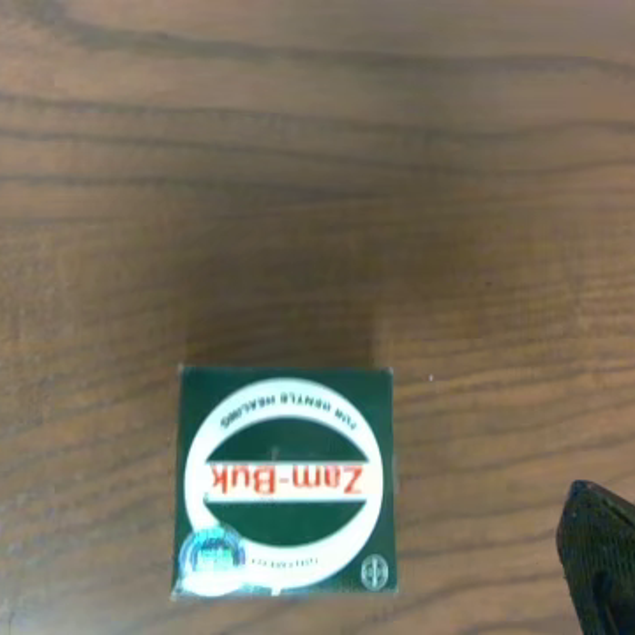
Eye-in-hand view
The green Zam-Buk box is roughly 0.06 metres across.
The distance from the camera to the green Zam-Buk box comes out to 0.16 metres.
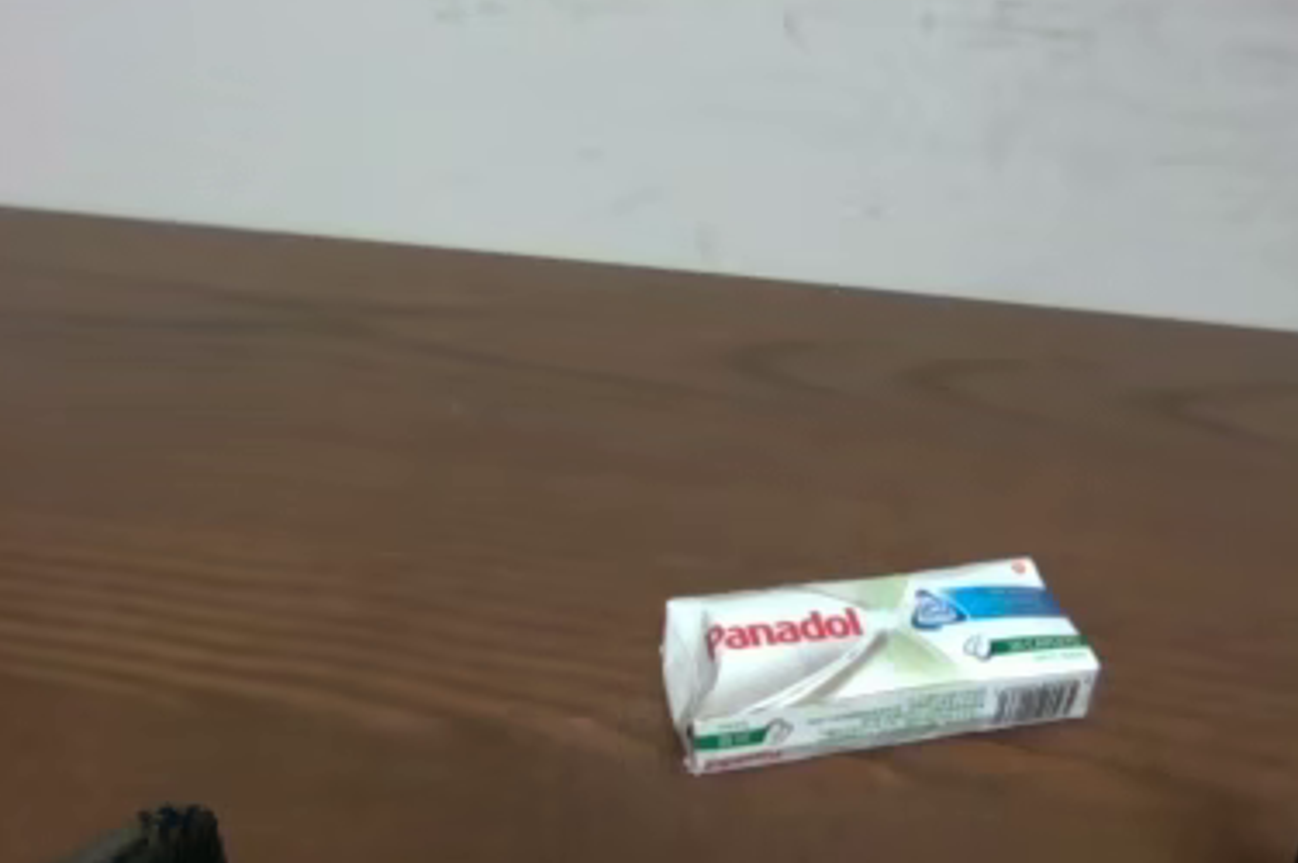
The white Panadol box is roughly 0.05 metres across.
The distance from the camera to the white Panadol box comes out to 0.32 metres.
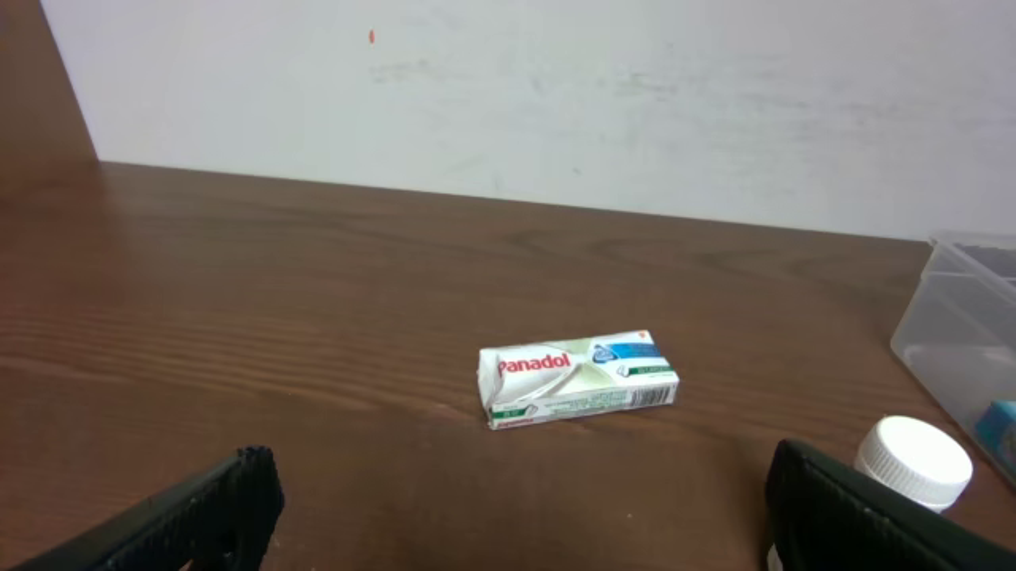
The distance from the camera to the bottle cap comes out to 0.18 metres.
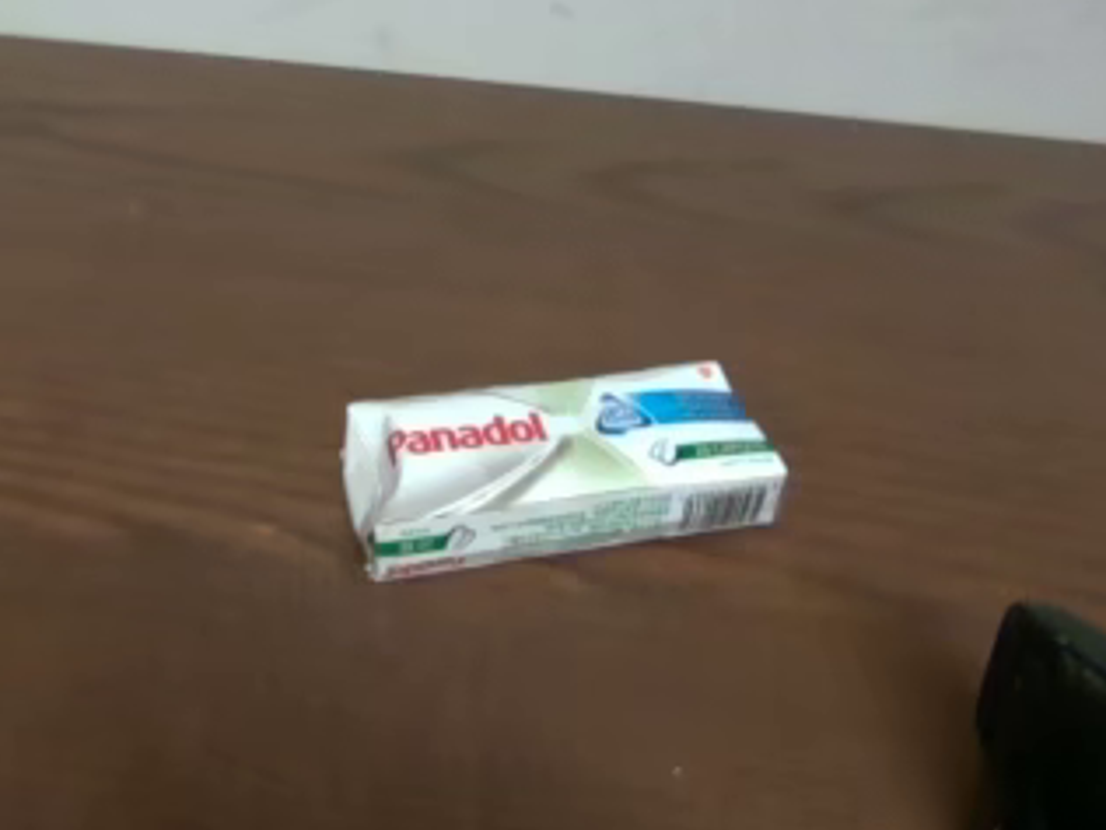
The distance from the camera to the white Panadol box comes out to 0.32 metres.
